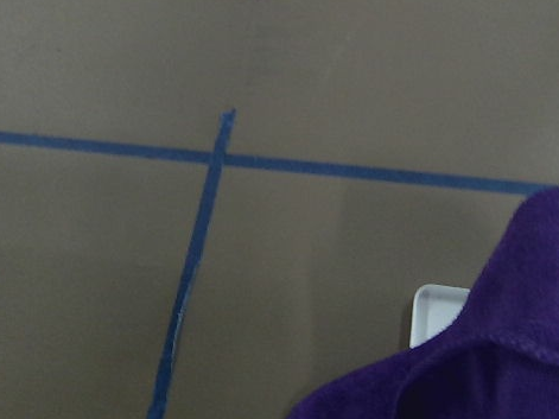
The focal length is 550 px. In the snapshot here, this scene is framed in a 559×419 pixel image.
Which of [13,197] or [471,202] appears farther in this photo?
[13,197]

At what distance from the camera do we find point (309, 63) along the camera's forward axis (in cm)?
41.0

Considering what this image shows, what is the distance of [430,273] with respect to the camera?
1.111 feet

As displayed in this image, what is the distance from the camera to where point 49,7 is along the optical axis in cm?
45.8

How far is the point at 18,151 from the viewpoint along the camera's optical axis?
405 millimetres

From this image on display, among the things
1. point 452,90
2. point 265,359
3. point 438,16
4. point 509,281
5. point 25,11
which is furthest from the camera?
point 25,11

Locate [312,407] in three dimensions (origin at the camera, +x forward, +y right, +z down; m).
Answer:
(0.303, 0.018, 0.110)

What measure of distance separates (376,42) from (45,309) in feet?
0.969

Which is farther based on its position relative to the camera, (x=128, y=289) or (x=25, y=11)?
(x=25, y=11)

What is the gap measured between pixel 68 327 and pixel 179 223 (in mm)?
93

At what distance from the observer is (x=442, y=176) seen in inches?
14.33

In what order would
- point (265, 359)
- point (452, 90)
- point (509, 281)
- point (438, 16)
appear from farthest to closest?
point (438, 16) > point (452, 90) > point (265, 359) > point (509, 281)

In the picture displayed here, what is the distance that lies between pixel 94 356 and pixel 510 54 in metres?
0.351

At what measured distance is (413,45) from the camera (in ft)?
1.339

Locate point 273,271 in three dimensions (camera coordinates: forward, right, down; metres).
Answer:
(0.350, -0.004, 0.039)

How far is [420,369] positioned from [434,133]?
19.7 centimetres

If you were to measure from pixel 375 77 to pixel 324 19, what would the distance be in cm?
6.7

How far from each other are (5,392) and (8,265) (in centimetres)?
8.1

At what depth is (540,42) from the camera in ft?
1.305

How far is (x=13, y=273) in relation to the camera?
368 mm

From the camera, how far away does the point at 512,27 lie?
15.97 inches

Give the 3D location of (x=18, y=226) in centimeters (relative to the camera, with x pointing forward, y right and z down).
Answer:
(38.1, -17.5, 1.1)
